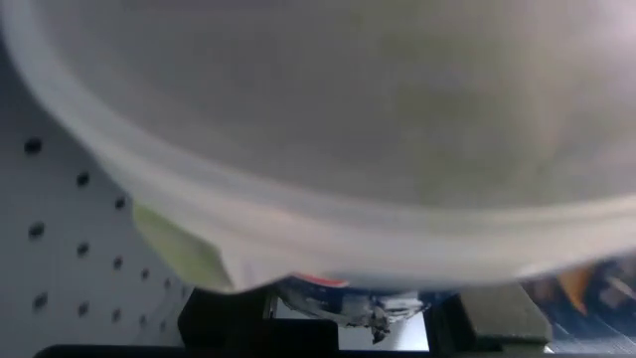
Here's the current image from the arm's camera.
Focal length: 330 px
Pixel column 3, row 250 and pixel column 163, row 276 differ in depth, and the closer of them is pixel column 3, row 250.
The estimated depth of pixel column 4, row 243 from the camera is 10.5 centimeters.
